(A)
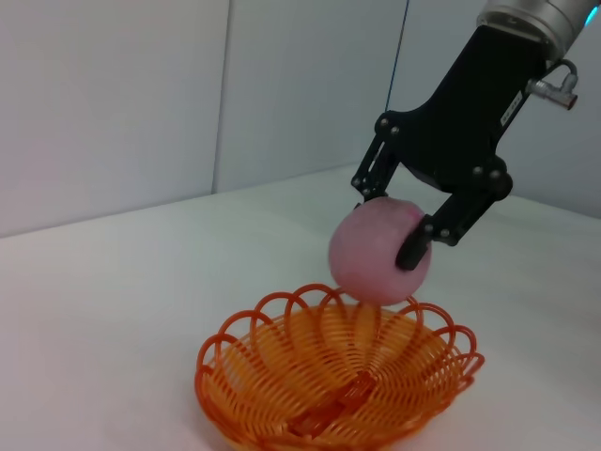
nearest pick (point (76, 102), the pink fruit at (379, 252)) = pink fruit at (379, 252)
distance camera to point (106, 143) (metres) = 0.510
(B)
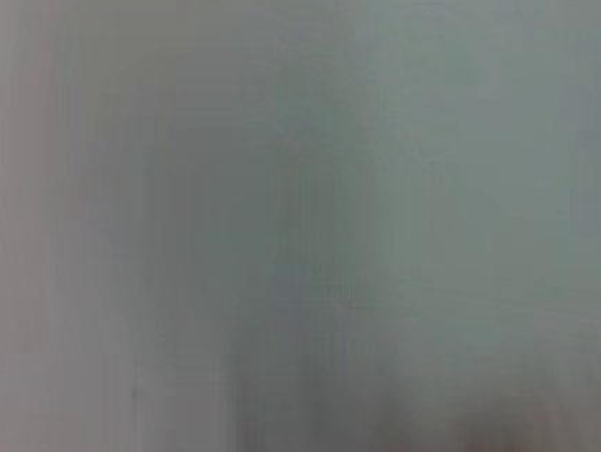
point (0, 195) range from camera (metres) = 0.194
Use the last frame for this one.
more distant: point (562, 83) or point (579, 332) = point (562, 83)
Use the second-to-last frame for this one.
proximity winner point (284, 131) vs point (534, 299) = point (534, 299)
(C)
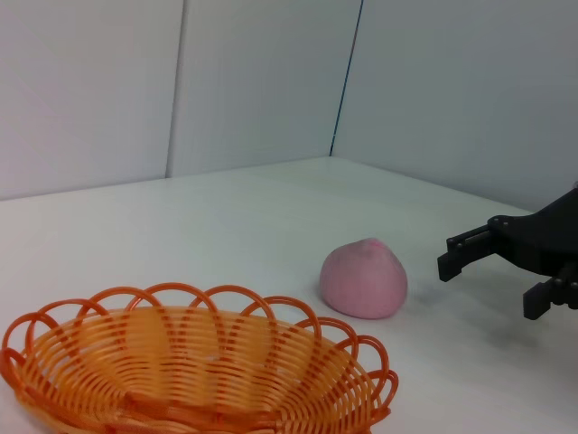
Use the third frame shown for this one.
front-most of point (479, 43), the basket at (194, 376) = basket at (194, 376)
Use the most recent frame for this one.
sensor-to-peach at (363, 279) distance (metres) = 0.379
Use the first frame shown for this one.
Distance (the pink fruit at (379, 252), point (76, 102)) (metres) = 0.295
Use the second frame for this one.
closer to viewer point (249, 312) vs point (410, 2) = point (249, 312)
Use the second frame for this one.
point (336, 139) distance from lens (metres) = 0.260
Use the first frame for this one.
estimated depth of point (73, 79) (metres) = 0.467
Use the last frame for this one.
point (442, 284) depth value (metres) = 0.476
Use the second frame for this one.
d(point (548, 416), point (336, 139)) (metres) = 0.114
